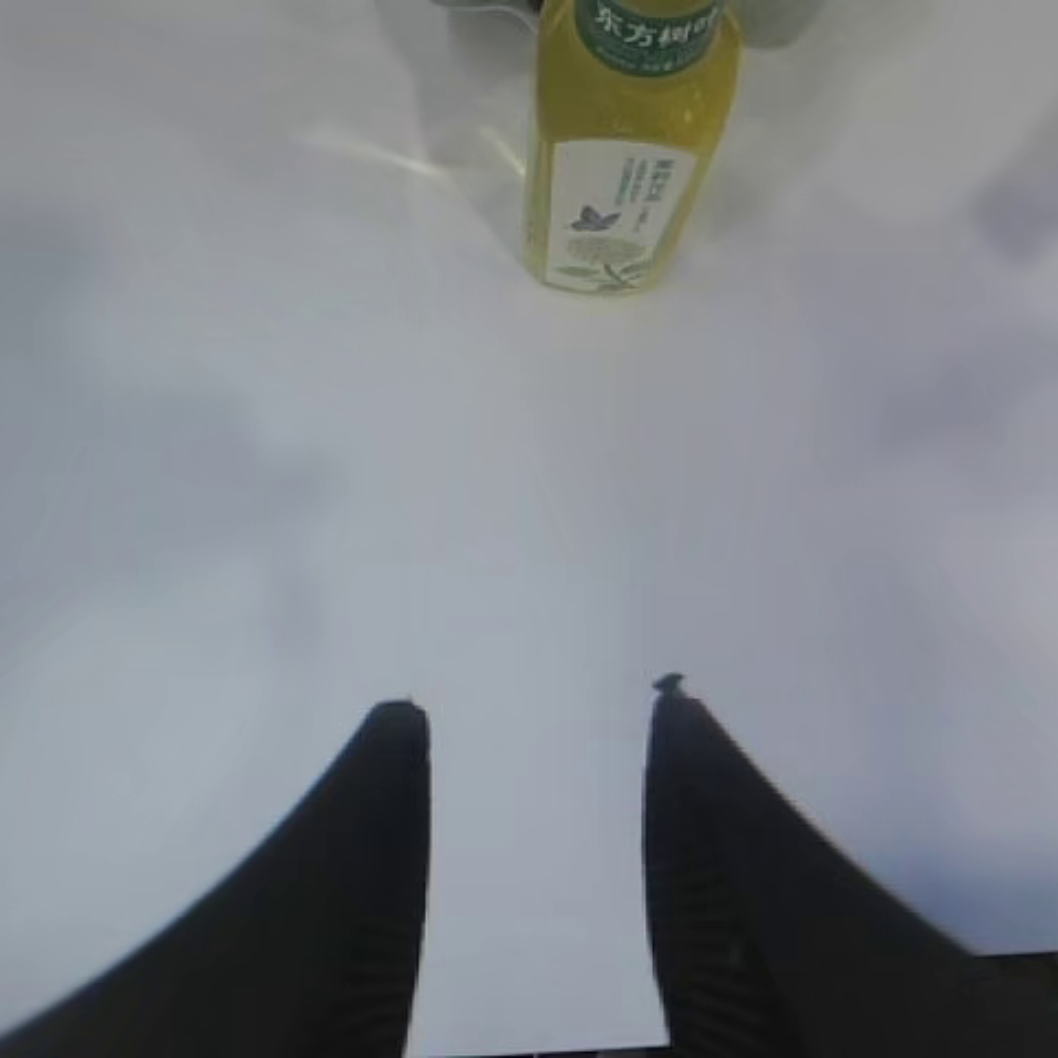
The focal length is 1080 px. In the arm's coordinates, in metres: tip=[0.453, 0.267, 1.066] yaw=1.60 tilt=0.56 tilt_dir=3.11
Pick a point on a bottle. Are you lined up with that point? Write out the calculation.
Bottle: pixel (627, 144)
Where the gripper would land: (494, 722)
Gap right in the picture: about 0.036 m
Gap up in the picture: about 0.173 m
Picture right, in the arm's axes = (cos(yaw), sin(yaw)) = (cos(1.60), sin(1.60)) = (-0.029, 1.000)
Picture up, in the arm's axes = (-sin(yaw), cos(yaw)) = (-1.000, -0.029)
Move = gap right * picture right + gap up * picture up = 0.036 * (-0.029, 1.000) + 0.173 * (-1.000, -0.029) = (-0.174, 0.031) m
New position = tip + move = (0.453, 0.267) + (-0.174, 0.031) = (0.279, 0.298) m
Length of the move = sqrt((-0.174)^2 + 0.031^2) = 0.177 m
Lined up (within 0.02 m)? 0.177 >= 0.02, so no
